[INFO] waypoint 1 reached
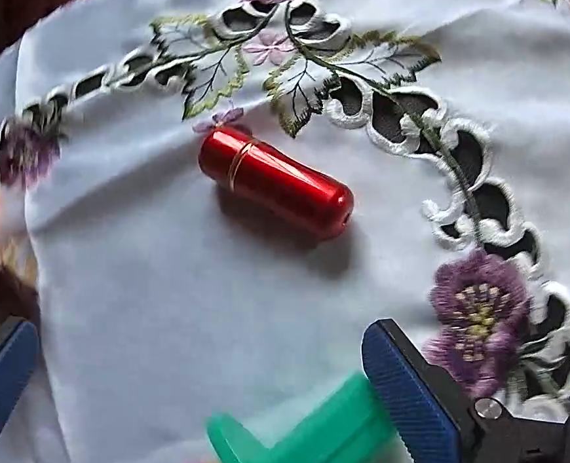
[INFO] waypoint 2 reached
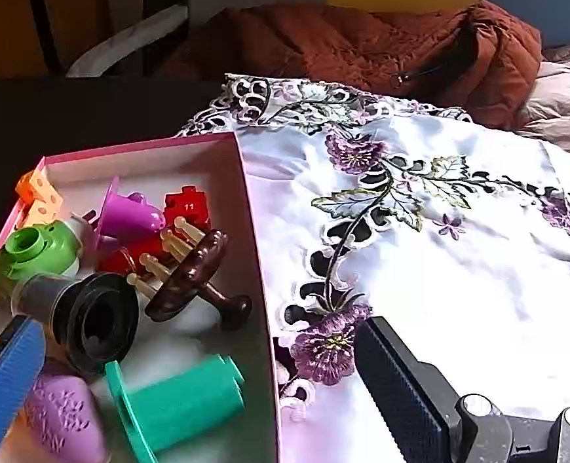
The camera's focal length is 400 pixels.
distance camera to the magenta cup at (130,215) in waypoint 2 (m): 0.258
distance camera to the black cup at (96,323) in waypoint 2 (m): 0.194
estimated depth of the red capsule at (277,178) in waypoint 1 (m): 0.164
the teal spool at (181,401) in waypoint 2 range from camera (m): 0.170
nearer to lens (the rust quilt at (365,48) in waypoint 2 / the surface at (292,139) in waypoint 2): surface at (292,139) in waypoint 2
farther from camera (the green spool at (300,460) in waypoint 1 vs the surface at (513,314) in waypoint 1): surface at (513,314) in waypoint 1
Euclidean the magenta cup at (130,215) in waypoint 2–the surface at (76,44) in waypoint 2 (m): 1.255
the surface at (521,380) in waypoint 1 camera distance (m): 0.135
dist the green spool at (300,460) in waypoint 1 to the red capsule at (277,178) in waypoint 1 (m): 0.107
